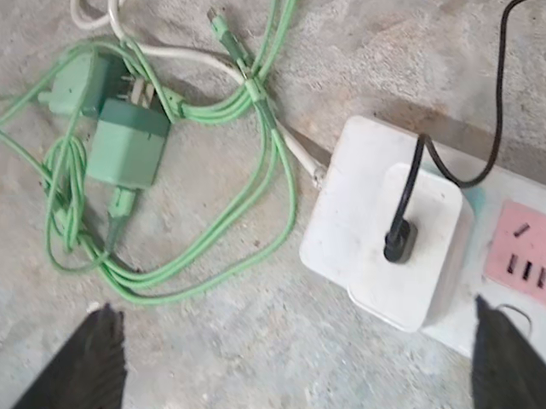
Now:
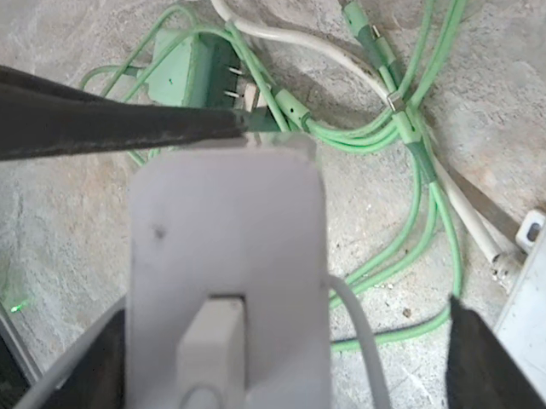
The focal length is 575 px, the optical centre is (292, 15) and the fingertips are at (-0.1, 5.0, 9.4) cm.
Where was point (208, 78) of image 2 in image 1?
[102, 86]
